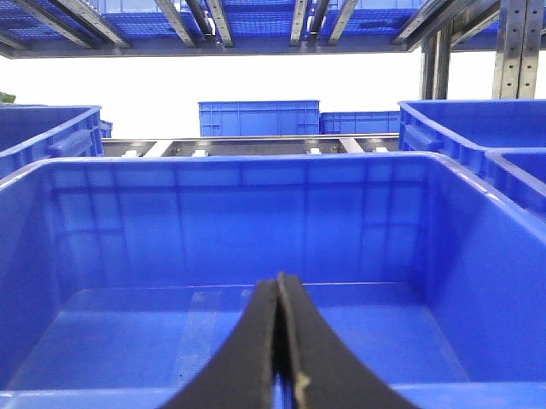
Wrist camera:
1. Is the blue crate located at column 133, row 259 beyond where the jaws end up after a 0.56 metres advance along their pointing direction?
no
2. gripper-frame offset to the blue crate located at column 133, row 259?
left 16.3 centimetres; down 16.9 centimetres; forward 32.9 centimetres
